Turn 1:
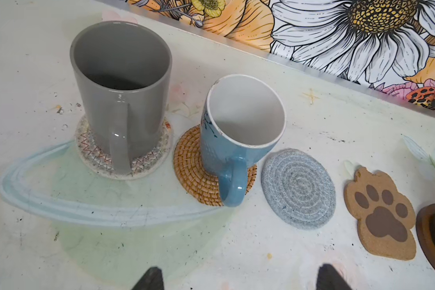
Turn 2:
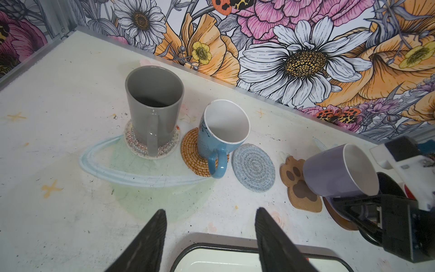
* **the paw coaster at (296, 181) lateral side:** right
